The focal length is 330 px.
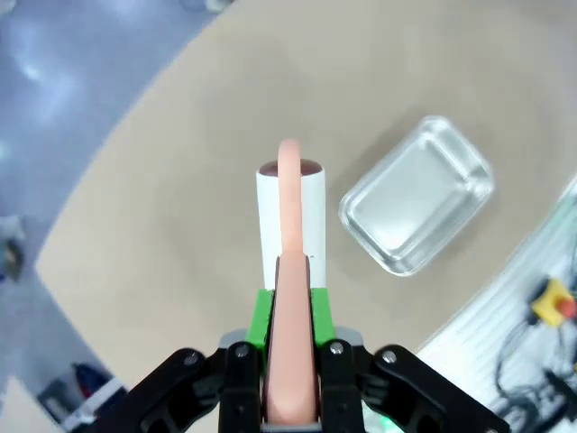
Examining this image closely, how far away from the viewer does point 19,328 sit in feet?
5.109

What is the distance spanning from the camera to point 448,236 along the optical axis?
1.213ft

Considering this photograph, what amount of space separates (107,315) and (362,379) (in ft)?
1.826

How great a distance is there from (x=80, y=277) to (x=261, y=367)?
1.843ft

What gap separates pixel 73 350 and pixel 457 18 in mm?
2116

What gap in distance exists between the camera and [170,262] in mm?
487

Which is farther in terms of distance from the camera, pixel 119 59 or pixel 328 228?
pixel 119 59

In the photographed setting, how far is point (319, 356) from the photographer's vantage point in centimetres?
10.4

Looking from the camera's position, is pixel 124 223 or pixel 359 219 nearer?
pixel 359 219

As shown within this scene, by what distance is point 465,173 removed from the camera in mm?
407

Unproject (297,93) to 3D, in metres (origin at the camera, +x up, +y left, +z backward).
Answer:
(0.182, -0.013, -0.441)

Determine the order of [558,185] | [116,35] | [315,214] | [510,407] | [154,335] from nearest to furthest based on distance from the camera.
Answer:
[315,214] → [558,185] → [154,335] → [510,407] → [116,35]

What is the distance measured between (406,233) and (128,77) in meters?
1.498

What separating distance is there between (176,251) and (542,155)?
59.0 cm

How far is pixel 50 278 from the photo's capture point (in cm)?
53.3

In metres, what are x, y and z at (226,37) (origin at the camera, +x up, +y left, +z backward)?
(0.288, 0.096, -0.453)

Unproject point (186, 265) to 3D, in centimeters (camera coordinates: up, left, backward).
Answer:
(-6.8, 15.6, -48.3)

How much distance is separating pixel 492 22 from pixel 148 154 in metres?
0.602

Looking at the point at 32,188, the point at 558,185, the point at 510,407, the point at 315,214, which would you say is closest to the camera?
the point at 315,214

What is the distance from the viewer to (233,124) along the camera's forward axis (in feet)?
1.502

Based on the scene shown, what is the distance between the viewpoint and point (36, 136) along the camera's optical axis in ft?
4.831

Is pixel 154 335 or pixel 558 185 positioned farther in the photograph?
pixel 154 335

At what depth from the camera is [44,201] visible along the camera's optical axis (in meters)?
1.487
